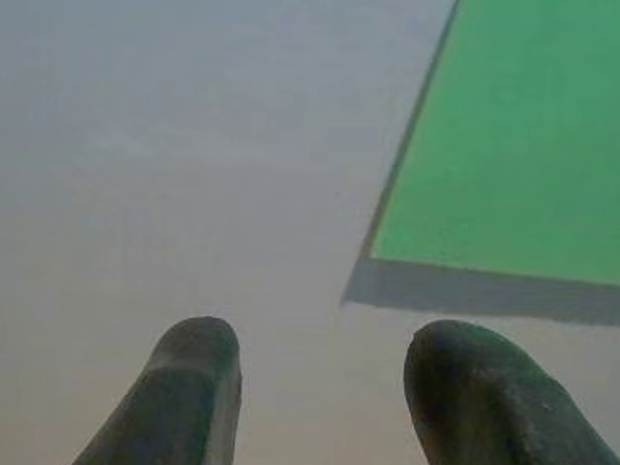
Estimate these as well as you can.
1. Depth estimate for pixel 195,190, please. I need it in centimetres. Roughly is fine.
43
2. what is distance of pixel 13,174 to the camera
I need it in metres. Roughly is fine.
0.40
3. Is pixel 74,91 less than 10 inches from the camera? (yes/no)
no
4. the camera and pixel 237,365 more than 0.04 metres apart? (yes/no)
yes
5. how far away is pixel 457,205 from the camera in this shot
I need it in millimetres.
475
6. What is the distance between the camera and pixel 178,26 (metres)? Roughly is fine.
0.37
